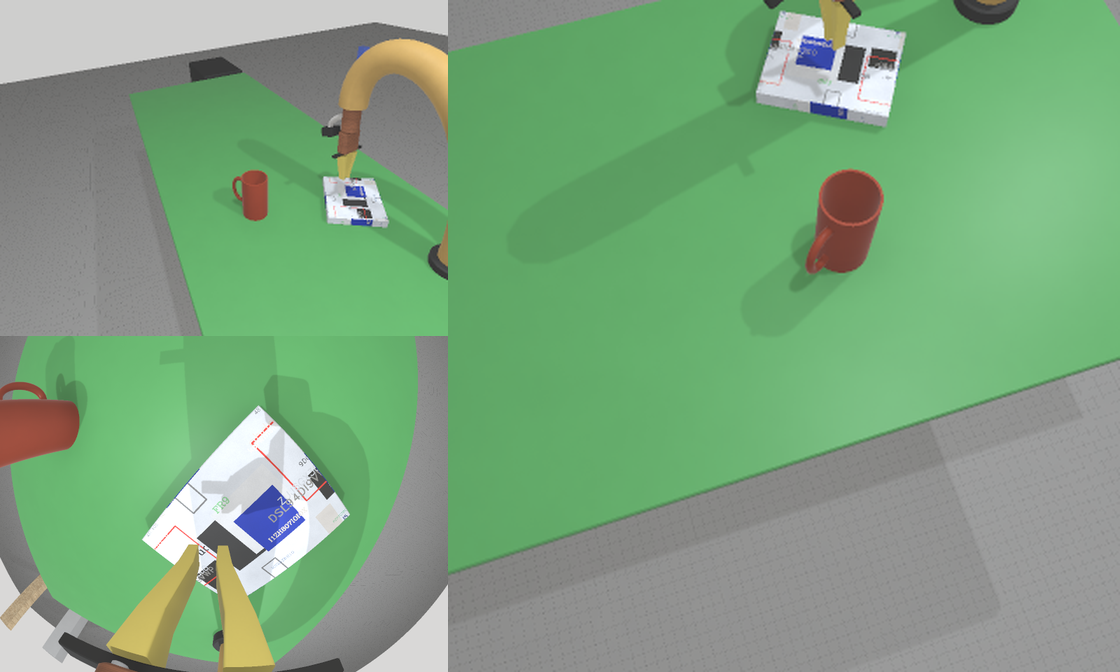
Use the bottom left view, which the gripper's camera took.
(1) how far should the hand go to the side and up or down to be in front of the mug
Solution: Left by 169 mm, up by 100 mm.
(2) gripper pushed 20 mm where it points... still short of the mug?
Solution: Yes.
